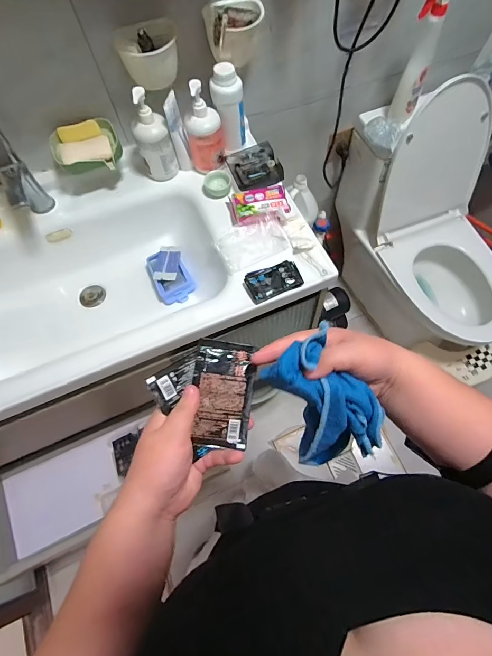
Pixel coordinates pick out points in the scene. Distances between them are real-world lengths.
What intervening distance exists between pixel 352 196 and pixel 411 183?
24.7cm

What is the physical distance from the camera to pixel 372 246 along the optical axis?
117.0cm

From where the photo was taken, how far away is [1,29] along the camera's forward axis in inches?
25.48

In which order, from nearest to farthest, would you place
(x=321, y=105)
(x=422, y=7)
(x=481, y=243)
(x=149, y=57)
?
1. (x=149, y=57)
2. (x=422, y=7)
3. (x=321, y=105)
4. (x=481, y=243)

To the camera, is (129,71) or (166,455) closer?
(166,455)

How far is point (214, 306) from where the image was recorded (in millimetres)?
771

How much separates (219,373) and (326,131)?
36.16 inches

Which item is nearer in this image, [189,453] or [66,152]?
[189,453]

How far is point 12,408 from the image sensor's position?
727mm

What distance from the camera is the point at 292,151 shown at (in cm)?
100.1

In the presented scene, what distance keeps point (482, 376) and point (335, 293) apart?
24.56 inches

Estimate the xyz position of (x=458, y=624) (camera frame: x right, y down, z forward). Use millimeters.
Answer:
(110, 153, 175)

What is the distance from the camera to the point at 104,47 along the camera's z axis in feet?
2.21

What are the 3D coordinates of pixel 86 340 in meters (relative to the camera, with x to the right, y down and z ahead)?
(-0.383, 0.031, 0.892)

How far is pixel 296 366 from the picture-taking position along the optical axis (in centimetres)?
29.6

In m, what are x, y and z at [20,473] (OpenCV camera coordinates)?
(-0.620, 0.404, 1.037)

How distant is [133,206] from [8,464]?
0.81 m

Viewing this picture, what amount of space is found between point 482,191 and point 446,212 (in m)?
0.40

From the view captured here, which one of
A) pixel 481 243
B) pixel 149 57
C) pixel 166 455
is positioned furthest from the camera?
pixel 481 243

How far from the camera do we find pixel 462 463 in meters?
0.31

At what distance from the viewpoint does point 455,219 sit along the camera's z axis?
3.761 ft

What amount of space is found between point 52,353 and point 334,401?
75.5 cm

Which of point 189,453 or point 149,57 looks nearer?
point 189,453
